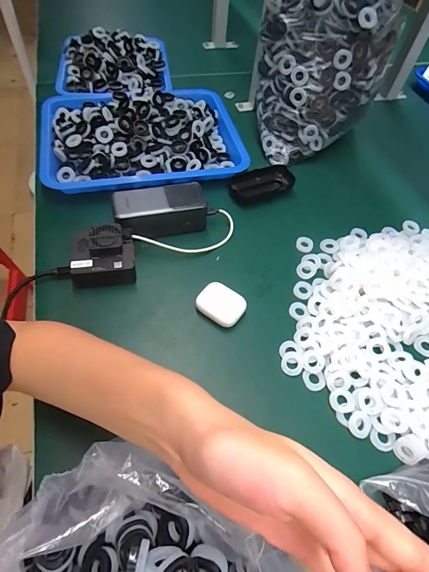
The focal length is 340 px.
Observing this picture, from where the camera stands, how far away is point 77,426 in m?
0.33

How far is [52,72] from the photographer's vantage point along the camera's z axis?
71.3 cm

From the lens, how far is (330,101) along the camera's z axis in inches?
21.83

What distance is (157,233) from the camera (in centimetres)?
48.0

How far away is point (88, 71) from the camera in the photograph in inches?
24.37

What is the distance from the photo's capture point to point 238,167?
555 millimetres

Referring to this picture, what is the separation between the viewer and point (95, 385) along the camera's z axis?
237 millimetres

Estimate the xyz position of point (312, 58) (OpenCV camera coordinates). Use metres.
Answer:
(0.152, -0.353, 0.522)

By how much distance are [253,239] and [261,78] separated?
0.982ft

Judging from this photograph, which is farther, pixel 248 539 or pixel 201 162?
pixel 201 162

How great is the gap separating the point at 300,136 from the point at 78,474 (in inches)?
22.79

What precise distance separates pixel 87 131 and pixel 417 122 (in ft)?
2.25

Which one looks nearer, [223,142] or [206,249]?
[206,249]

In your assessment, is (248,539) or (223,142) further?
(223,142)

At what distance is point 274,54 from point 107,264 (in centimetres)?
42.3

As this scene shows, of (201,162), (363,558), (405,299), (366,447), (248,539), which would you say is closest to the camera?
(363,558)

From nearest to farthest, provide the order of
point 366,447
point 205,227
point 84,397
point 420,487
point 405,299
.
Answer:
point 84,397
point 420,487
point 366,447
point 405,299
point 205,227

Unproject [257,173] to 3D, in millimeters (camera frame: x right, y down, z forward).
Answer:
(72, -189, 564)

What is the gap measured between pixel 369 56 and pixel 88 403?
0.62 m

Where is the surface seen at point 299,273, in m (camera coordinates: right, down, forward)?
(0.119, -0.018, 0.474)

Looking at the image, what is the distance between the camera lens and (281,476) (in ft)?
0.46

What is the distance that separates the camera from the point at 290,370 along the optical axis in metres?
0.39

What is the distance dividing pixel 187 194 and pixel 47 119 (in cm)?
30.4
